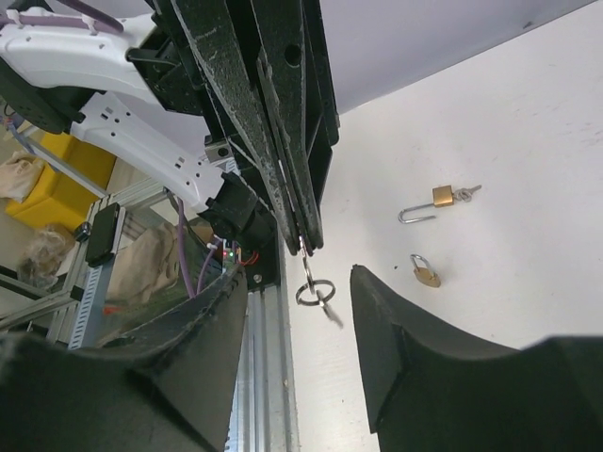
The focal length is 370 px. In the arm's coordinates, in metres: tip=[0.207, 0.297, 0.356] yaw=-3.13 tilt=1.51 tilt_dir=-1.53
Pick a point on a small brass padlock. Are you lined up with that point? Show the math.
Small brass padlock: pixel (426, 275)
Where the gripper would land if lowered vertically: (434, 407)
Error right in the image ~ 0.024 m, ignoring height (the point only appears left of the landing spot because of the viewpoint)
Error up in the image ~ 0.147 m
Image right, in the arm's axes = (cos(yaw), sin(yaw)) = (cos(-3.13), sin(-3.13)) = (-1.000, -0.012)
Image up, in the arm's axes = (-sin(yaw), cos(yaw)) = (0.012, -1.000)
Move = error right * image right + error up * image up = 0.024 * (-1.000, -0.012) + 0.147 * (0.012, -1.000) = (-0.022, -0.147) m
Target = tip + move = (0.207, 0.297) + (-0.022, -0.147) = (0.185, 0.150) m
Distance to move = sqrt((-0.022)**2 + (-0.147)**2) = 0.149 m
Lined up (within 0.02 m)? 0.149 >= 0.02, so no
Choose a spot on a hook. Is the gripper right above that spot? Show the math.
Hook: pixel (424, 206)
Where the gripper would land if lowered vertically: (434, 407)
Error right in the image ~ 0.040 m, ignoring height (the point only appears left of the landing spot because of the viewpoint)
Error up in the image ~ 0.267 m
Image right, in the arm's axes = (cos(yaw), sin(yaw)) = (cos(-3.13), sin(-3.13)) = (-1.000, -0.012)
Image up, in the arm's axes = (-sin(yaw), cos(yaw)) = (0.012, -1.000)
Move = error right * image right + error up * image up = 0.040 * (-1.000, -0.012) + 0.267 * (0.012, -1.000) = (-0.037, -0.267) m
Target = tip + move = (0.207, 0.297) + (-0.037, -0.267) = (0.170, 0.030) m
Distance to move = sqrt((-0.037)**2 + (-0.267)**2) = 0.270 m
Lined up (within 0.02 m)? 0.270 >= 0.02, so no
